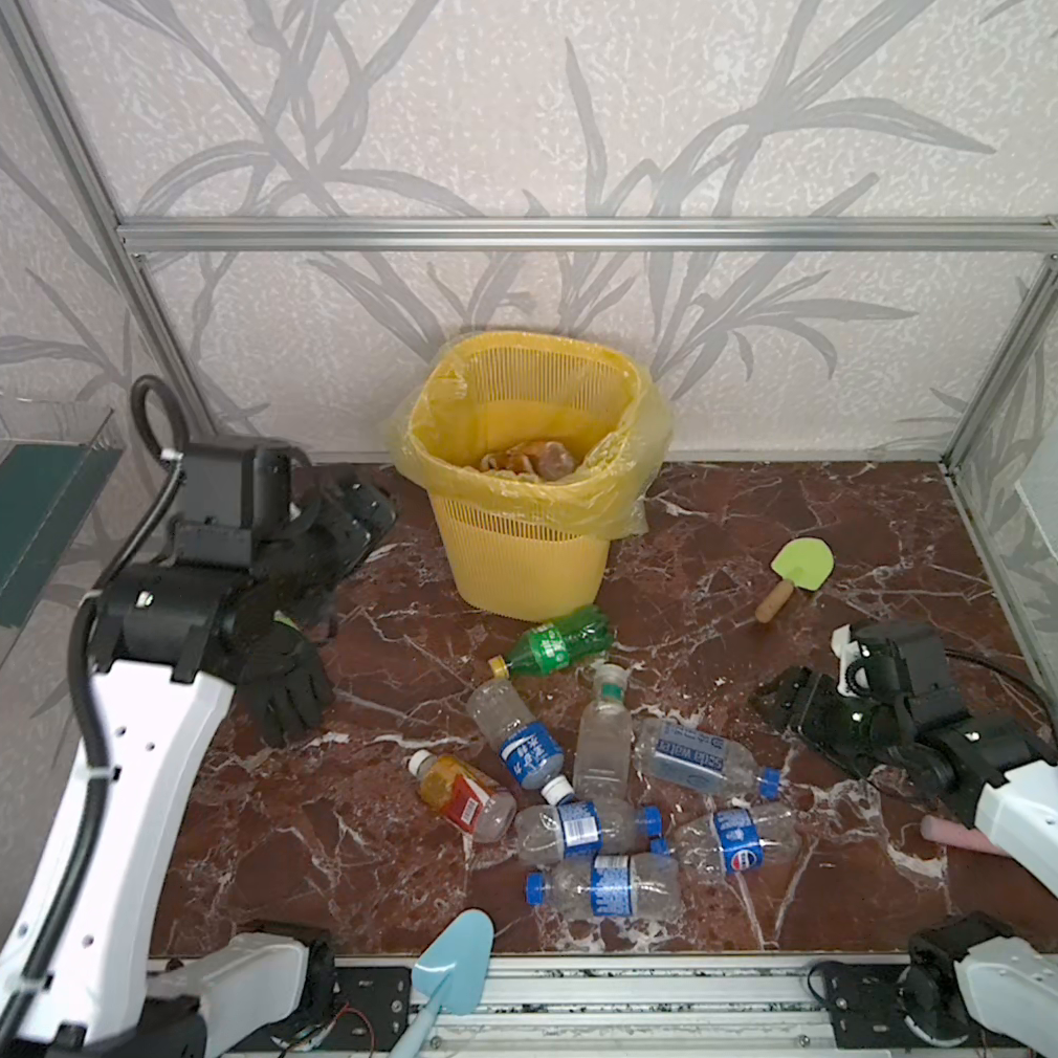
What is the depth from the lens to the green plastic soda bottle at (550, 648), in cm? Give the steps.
Edge pixels: (487, 671), (612, 624)
Real size ≈ 16.9 cm
Size in the image = √((612 − 487)² + (671 − 624)²) = 134 px
Focal length ≈ 770 px
Depth = focal length × real size ÷ size in the image = 770 × 16.9 ÷ 134 = 97.1 cm
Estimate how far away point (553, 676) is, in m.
0.977
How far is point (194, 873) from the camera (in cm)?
83.9
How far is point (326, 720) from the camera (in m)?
0.955
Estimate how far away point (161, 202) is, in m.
0.954
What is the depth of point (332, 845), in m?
0.853
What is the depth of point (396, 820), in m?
0.876
